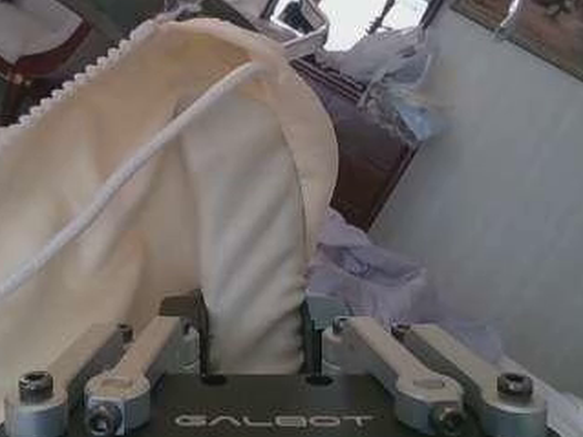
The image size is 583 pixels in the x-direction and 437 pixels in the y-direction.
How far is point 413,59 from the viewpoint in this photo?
2.838 metres

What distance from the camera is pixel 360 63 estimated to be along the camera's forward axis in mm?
2914

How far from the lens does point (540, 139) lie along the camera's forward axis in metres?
3.238

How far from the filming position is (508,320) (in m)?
3.379

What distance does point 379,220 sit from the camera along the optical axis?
3413 mm

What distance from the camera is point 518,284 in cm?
335.0

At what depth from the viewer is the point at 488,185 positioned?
3.306 meters

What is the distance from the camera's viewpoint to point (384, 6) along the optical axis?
3.221 m

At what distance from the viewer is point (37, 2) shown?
10.751ft
